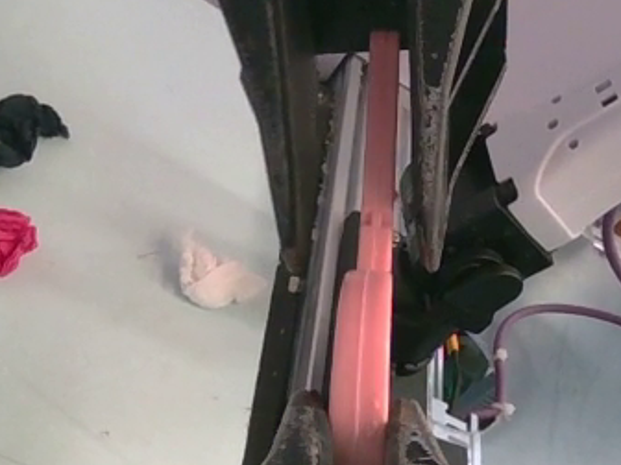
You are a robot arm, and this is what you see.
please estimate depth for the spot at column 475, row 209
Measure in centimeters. Roughly 40.3 cm from the viewpoint.
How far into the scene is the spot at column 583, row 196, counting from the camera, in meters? 0.396 m or so.
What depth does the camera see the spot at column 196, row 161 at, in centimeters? The spot at column 196, row 161 sits about 53.9 cm away.
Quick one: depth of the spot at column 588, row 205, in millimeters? 399 mm or so.
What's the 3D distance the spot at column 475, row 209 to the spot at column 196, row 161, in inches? Straight line: 8.3 in.
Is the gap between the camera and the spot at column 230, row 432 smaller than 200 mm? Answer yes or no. no
